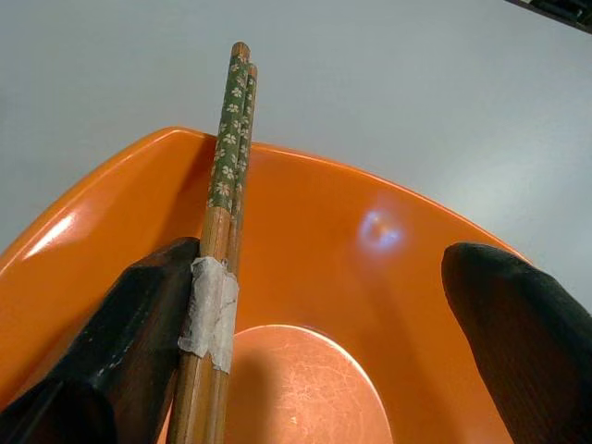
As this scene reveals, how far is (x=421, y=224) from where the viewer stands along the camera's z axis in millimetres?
148

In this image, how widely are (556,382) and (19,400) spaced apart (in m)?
0.08

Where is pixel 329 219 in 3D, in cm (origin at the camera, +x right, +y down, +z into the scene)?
(1.3, -0.1, 14.8)

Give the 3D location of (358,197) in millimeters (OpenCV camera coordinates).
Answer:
(24, -9, 146)

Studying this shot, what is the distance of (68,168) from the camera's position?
0.516 feet

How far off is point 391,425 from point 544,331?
0.337 feet

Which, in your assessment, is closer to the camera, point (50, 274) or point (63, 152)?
point (50, 274)

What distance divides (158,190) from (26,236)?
0.04m

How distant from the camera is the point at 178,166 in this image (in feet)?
0.42

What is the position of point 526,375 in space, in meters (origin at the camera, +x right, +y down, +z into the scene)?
(0.043, 0.029, 0.068)

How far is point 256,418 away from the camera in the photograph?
5.36 inches

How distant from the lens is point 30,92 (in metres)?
0.17

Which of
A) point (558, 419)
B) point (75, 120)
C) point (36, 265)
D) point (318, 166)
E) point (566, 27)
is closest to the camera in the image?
point (558, 419)

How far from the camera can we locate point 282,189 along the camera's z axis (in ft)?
0.46

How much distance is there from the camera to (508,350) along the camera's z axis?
0.07m

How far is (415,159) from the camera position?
25.3 centimetres

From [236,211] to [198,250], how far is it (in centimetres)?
1.7

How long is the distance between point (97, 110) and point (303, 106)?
11.9 centimetres

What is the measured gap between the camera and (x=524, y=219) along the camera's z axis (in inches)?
10.20

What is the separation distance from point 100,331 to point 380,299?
0.378 ft

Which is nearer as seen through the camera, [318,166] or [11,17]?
[318,166]

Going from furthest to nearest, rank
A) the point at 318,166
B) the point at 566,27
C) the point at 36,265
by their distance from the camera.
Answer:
the point at 566,27 → the point at 318,166 → the point at 36,265

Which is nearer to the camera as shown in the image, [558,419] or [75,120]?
[558,419]
